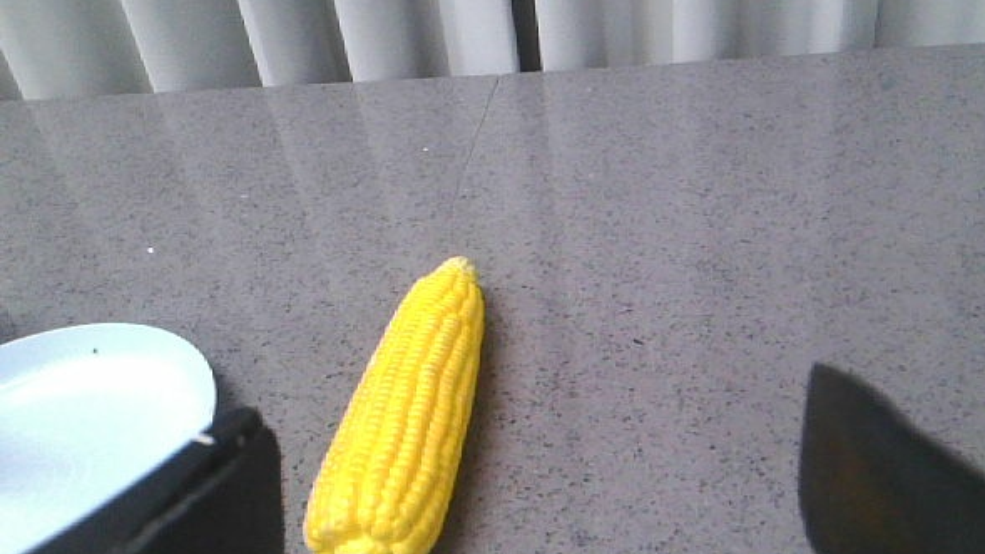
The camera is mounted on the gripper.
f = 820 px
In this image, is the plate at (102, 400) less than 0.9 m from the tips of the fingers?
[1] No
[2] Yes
2
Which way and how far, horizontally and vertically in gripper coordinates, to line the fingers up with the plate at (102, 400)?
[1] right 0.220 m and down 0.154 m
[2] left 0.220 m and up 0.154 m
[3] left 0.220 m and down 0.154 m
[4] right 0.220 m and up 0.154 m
3
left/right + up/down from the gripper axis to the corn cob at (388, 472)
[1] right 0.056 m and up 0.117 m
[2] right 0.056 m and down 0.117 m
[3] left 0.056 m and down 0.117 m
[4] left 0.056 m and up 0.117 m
3
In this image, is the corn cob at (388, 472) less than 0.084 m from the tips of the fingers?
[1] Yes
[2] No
2
